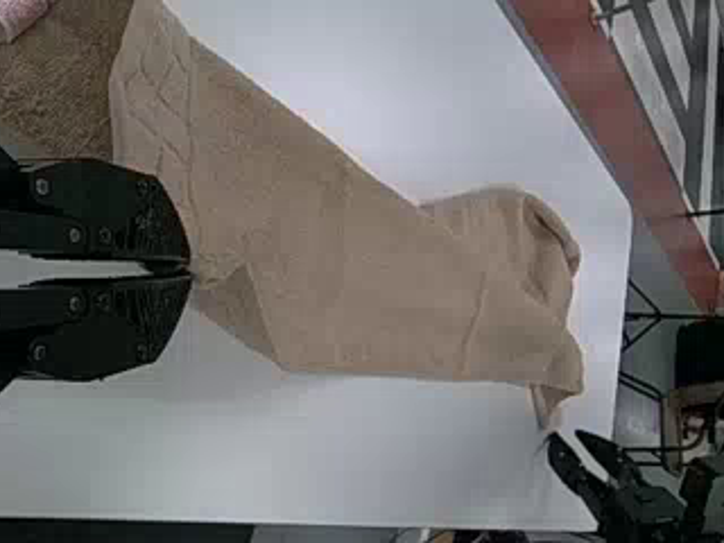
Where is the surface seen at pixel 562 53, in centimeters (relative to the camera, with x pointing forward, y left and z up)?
(283.3, -115.9, 126.5)

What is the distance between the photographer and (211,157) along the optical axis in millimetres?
292

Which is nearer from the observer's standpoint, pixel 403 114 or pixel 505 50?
pixel 403 114

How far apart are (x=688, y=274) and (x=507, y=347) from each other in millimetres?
5414

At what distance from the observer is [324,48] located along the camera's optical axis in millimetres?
400

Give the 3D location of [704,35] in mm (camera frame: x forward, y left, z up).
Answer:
(5866, -4104, 2834)

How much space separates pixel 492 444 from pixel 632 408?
3.554 metres

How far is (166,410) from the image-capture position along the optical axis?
29.8 cm

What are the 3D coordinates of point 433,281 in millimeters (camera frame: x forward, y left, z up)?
(456, -66, -9)

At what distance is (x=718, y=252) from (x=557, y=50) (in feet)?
15.521

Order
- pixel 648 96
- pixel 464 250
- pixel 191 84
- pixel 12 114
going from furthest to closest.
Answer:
pixel 648 96 > pixel 464 250 > pixel 191 84 > pixel 12 114

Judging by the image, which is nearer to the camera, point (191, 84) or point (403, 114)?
point (191, 84)

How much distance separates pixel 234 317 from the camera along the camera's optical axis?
0.325 metres

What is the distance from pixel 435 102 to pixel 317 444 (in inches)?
13.89

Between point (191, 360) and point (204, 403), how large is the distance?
0.030 m

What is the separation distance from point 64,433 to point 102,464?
0.029m

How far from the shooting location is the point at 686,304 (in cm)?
485.1

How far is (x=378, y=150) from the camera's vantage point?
1.457ft

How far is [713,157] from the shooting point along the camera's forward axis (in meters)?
6.080

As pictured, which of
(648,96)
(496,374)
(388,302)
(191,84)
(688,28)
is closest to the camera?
(191,84)

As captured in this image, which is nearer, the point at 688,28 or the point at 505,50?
the point at 505,50

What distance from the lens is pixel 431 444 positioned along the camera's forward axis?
0.491 m

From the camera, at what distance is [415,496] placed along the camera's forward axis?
471 millimetres
